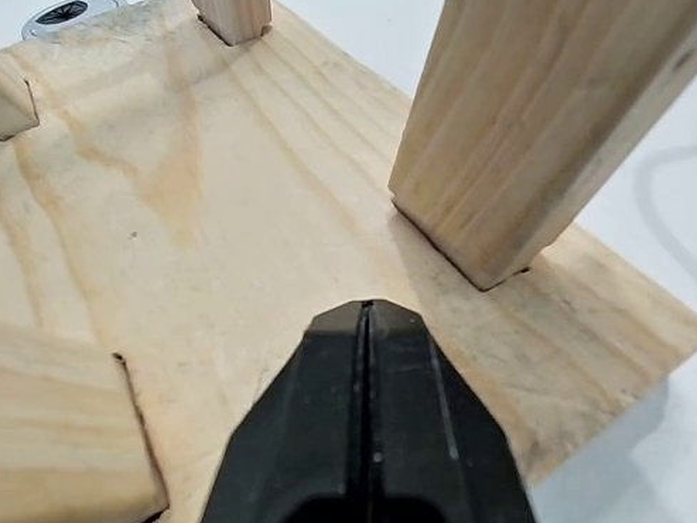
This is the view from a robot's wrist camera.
Could you check which is nearer to the camera, the surface at <75, 181> or the surface at <578, 352>? Tell me briefly.
Answer:
the surface at <578, 352>
i need the depth for the surface at <184, 375>
In cm, please. Round it. Tell me briefly.
Answer:
Roughly 10 cm from the viewpoint.
Depth of the surface at <494, 231> from the viewer (cm)? Round it. Tell me briefly.
Answer:
Depth: 10 cm.
how far away is the surface at <200, 146> from the surface at <75, 181>
In cm, please. Round it. Tell me briefly.
Answer:
Around 4 cm, point to point.
How far away does the surface at <115, 429> sit from the point where this was shot (cm)? Round it. Tell me briefly.
Answer:
Depth: 9 cm.
Say the depth of the surface at <55, 65>. In cm, please. Round it. Tell me briefly.
Answer:
Maybe 20 cm.
Say whether the surface at <200, 146> is located less than 7.4 cm from the camera that shot this.
Answer:
no
